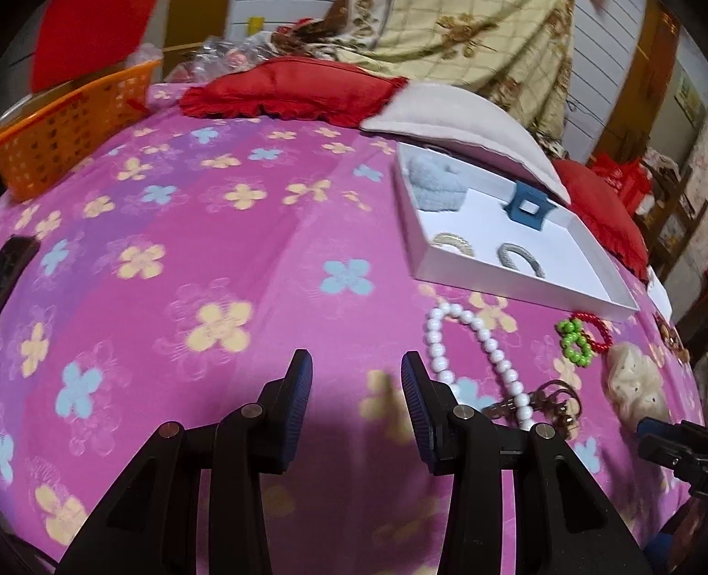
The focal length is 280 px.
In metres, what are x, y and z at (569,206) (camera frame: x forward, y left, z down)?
(0.452, -0.454, -0.173)

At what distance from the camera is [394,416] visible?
136 millimetres

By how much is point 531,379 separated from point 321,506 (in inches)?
6.41

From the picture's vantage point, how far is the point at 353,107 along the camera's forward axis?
0.42 m

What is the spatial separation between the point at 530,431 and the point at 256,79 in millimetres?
572

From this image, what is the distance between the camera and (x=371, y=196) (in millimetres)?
271

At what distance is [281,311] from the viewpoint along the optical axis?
164 mm

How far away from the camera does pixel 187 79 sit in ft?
1.79

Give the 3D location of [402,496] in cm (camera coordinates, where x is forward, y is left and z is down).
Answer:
(10.8, -2.4, 10.1)

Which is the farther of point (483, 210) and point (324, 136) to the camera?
point (324, 136)

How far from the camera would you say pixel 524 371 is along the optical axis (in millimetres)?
172

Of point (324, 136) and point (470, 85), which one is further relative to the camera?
point (470, 85)

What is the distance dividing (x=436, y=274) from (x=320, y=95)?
1.284ft

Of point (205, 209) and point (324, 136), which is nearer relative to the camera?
point (205, 209)

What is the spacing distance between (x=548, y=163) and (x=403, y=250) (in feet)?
1.47

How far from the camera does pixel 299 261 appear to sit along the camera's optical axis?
19.3 cm

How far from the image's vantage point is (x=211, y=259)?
0.18 m

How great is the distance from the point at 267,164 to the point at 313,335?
214mm

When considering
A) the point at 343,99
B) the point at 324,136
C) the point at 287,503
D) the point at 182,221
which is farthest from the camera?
the point at 343,99

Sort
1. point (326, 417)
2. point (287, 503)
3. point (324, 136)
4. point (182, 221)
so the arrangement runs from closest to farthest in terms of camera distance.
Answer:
point (287, 503) < point (326, 417) < point (182, 221) < point (324, 136)

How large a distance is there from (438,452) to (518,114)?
1.17 m

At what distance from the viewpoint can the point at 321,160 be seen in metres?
0.31

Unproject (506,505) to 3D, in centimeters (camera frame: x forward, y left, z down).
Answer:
(10.7, -8.7, 12.3)
